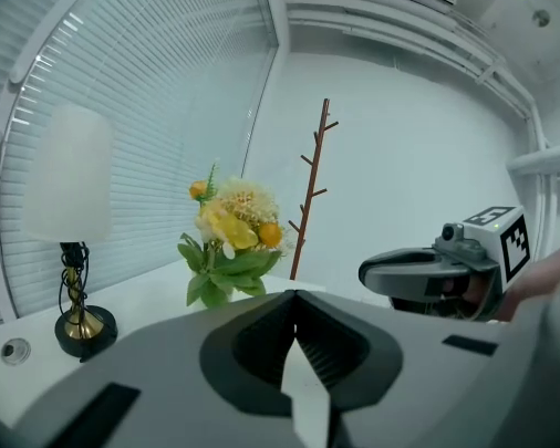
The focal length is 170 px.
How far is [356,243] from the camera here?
1.20 meters

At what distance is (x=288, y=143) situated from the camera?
1219 millimetres

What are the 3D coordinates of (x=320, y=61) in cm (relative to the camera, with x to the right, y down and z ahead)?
(36.1, -151.9, 111.6)

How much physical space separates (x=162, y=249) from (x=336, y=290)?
3.975 ft

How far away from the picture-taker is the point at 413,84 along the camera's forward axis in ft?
3.23

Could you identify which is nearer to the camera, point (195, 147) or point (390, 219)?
point (195, 147)

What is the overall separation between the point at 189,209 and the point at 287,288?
51.0 centimetres

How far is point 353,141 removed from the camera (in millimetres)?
1138

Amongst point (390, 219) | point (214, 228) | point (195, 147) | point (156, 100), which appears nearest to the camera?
point (214, 228)

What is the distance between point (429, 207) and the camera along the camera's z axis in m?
1.07

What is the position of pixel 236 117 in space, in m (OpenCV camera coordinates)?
(-0.251, -0.585, 0.808)

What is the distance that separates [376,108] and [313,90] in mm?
570

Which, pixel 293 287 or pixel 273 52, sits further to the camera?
pixel 273 52

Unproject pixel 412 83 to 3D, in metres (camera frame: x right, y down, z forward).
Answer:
(1.257, -1.322, 0.985)

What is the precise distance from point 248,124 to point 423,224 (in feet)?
5.03

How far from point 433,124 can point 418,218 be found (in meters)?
0.89

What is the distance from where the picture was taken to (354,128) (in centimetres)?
112.7

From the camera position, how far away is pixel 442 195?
1.04 meters

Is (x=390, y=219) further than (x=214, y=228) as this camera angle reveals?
Yes

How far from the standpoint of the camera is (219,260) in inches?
6.66

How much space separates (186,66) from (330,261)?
138.8cm

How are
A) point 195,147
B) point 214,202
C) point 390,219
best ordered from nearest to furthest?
point 214,202 → point 195,147 → point 390,219

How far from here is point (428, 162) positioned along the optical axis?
3.416 feet
